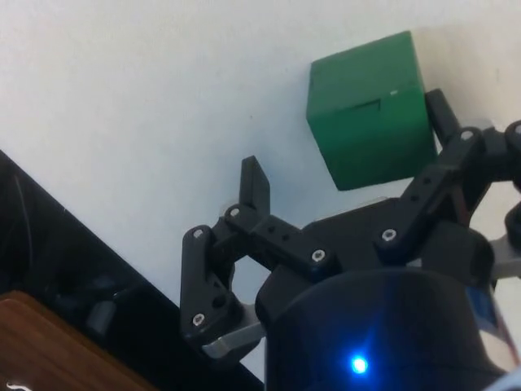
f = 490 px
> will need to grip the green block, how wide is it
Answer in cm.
5.0 centimeters
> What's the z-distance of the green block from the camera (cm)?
21.5 centimeters
